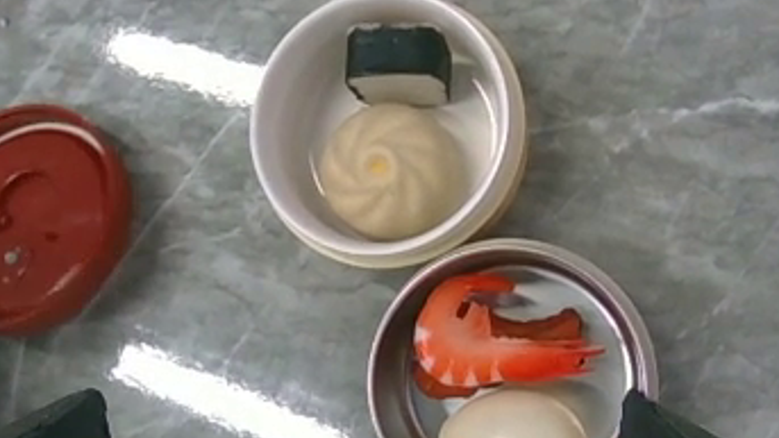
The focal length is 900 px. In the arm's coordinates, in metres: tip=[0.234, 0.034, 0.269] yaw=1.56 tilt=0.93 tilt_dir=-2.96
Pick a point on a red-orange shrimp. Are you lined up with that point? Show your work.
Red-orange shrimp: at (462, 346)
Where the gripper would land if lowered straight down: (518, 366)
Gap right in the picture ≈ -0.023 m
Gap up in the picture ≈ 0.008 m
Picture right, in the arm's axes = (cos(yaw), sin(yaw)) = (cos(1.56), sin(1.56)) = (0.011, 1.000)
Picture up, in the arm's axes = (-sin(yaw), cos(yaw)) = (-1.000, 0.011)
Move = gap right * picture right + gap up * picture up = -0.023 * (0.011, 1.000) + 0.008 * (-1.000, 0.011) = (-0.008, -0.023) m
New position = tip + move = (0.234, 0.034) + (-0.008, -0.023) = (0.226, 0.011) m
Distance to move = sqrt((-0.008)^2 + (-0.023)^2) = 0.024 m
Lined up (within 0.02 m)? 0.024 >= 0.02, so no
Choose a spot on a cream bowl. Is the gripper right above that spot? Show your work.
Cream bowl: at (491, 198)
Where the gripper would land if lowered straight down: (518, 366)
Gap right in the picture ≈ -0.010 m
Gap up in the picture ≈ 0.067 m
Picture right, in the arm's axes = (cos(yaw), sin(yaw)) = (cos(1.56), sin(1.56)) = (0.011, 1.000)
Picture up, in the arm's axes = (-sin(yaw), cos(yaw)) = (-1.000, 0.011)
Move = gap right * picture right + gap up * picture up = -0.010 * (0.011, 1.000) + 0.067 * (-1.000, 0.011) = (-0.067, -0.009) m
New position = tip + move = (0.234, 0.034) + (-0.067, -0.009) = (0.167, 0.025) m
Distance to move = sqrt((-0.067)^2 + (-0.009)^2) = 0.068 m
Lined up (within 0.02 m)? 0.068 >= 0.02, so no
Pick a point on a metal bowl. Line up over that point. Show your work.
Metal bowl: at (407, 423)
Where the gripper would land if lowered straight down: (518, 366)
Gap right in the picture ≈ -0.051 m
Gap up in the picture ≈ -0.026 m
Picture right, in the arm's axes = (cos(yaw), sin(yaw)) = (cos(1.56), sin(1.56)) = (0.011, 1.000)
Picture up, in the arm's axes = (-sin(yaw), cos(yaw)) = (-1.000, 0.011)
Move = gap right * picture right + gap up * picture up = -0.051 * (0.011, 1.000) + (-0.026) * (-1.000, 0.011) = (0.025, -0.051) m
New position = tip + move = (0.234, 0.034) + (0.025, -0.051) = (0.259, -0.017) m
Distance to move = sqrt(0.025^2 + (-0.051)^2) = 0.057 m
Lined up to begin with (within 0.02 m)? 0.057 >= 0.02, so no
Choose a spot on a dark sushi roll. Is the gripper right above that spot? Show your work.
Dark sushi roll: at (396, 57)
Where the gripper would land if lowered straight down: (518, 366)
Gap right in the picture ≈ -0.047 m
Gap up in the picture ≈ 0.124 m
Picture right, in the arm's axes = (cos(yaw), sin(yaw)) = (cos(1.56), sin(1.56)) = (0.011, 1.000)
Picture up, in the arm's axes = (-sin(yaw), cos(yaw)) = (-1.000, 0.011)
Move = gap right * picture right + gap up * picture up = -0.047 * (0.011, 1.000) + 0.124 * (-1.000, 0.011) = (-0.125, -0.046) m
New position = tip + move = (0.234, 0.034) + (-0.125, -0.046) = (0.109, -0.012) m
Distance to move = sqrt((-0.125)^2 + (-0.046)^2) = 0.133 m
Lined up (within 0.02 m)? 0.133 >= 0.02, so no
